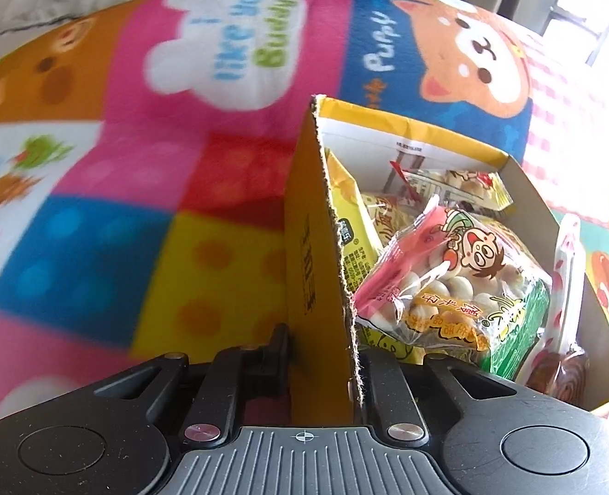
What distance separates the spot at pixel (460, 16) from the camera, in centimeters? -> Approx. 27.1 cm.
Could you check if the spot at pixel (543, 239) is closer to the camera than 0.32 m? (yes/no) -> Yes.
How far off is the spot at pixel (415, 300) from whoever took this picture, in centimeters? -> Approx. 10.5 cm.
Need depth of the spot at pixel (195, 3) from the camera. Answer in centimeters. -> Approx. 23.6 cm.
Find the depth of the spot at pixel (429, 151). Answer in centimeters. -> Approx. 21.0 cm.
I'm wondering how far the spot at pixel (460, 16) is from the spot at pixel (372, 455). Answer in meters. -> Approx. 0.385 m.
